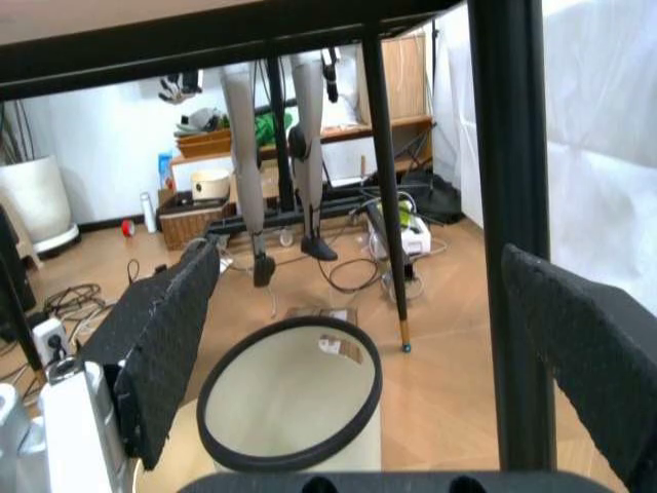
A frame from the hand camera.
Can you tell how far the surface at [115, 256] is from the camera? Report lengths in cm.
214.2
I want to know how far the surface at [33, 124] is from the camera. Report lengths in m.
2.354
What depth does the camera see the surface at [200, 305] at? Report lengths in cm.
10.6
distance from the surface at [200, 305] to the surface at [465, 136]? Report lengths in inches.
69.3
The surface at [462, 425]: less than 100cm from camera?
Yes
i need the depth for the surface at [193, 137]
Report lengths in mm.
2166
